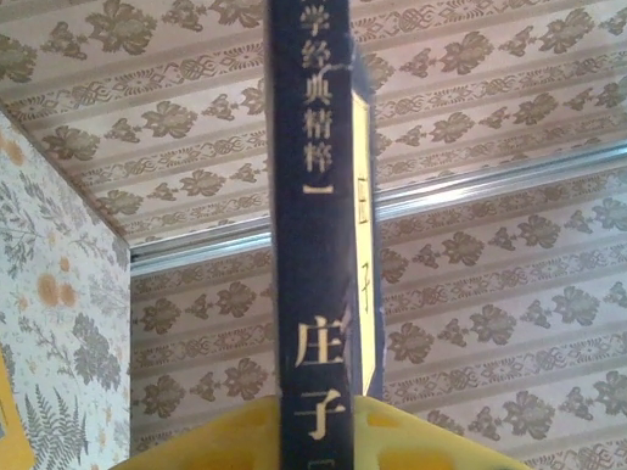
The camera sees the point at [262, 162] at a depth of 0.74 meters.
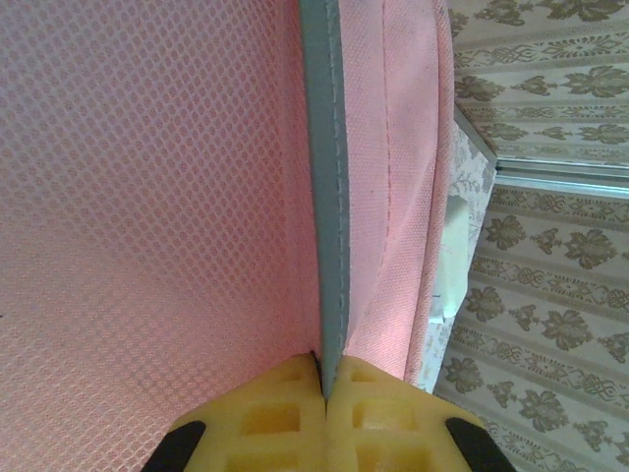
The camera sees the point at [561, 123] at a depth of 0.52 meters.
